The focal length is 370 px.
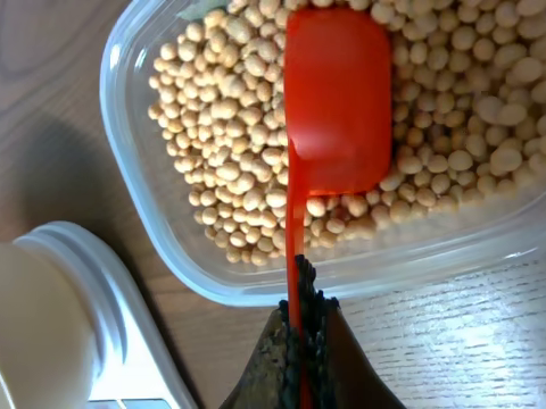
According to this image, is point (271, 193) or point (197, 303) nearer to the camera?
point (271, 193)

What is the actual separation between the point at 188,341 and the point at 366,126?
0.784ft

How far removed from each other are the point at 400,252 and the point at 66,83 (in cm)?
27.3

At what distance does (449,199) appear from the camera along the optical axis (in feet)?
0.353

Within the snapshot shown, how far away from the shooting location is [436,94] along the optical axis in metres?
0.105

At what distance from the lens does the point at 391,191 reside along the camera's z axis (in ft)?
0.389

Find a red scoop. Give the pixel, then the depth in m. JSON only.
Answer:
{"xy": [337, 102], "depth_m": 0.104}

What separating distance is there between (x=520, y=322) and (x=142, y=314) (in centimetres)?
24.8

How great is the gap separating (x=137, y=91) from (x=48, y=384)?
0.637 feet

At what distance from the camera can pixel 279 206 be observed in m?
0.143

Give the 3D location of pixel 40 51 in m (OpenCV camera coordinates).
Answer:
(-0.174, -0.115, 0.285)

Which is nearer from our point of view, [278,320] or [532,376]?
[278,320]

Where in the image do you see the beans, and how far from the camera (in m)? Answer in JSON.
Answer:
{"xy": [220, 148], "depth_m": 0.152}

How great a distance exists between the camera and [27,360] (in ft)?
0.733

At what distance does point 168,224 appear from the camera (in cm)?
15.6

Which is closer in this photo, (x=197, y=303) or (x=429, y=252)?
(x=429, y=252)

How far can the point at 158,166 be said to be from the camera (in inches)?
6.22

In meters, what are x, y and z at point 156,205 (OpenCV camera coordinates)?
(-0.048, 0.000, 0.156)

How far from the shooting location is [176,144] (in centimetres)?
16.0
